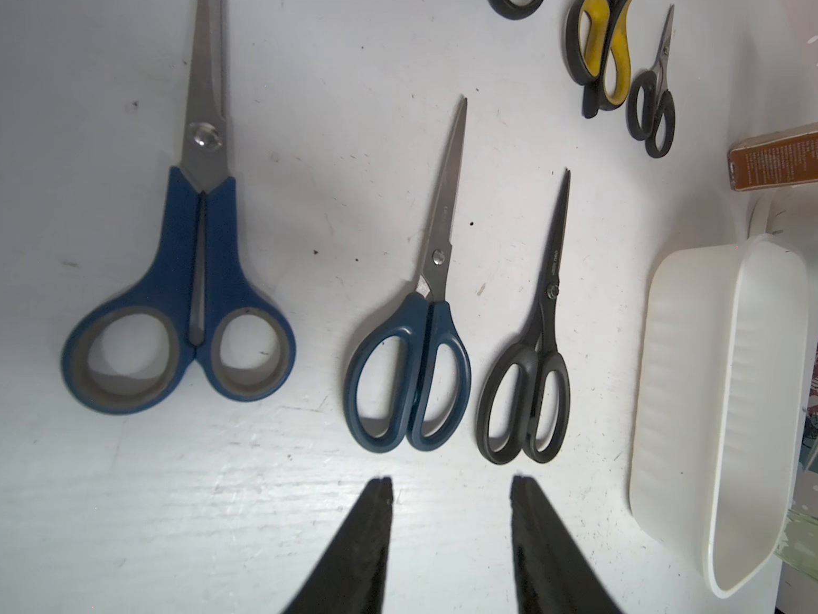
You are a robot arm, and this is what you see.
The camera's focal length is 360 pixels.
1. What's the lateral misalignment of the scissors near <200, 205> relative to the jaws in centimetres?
Should be 9.1 centimetres to the left.
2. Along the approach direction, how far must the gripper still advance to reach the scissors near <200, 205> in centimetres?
6.4 centimetres ahead.
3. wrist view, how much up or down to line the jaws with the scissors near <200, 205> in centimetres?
5.6 centimetres up in the wrist view.
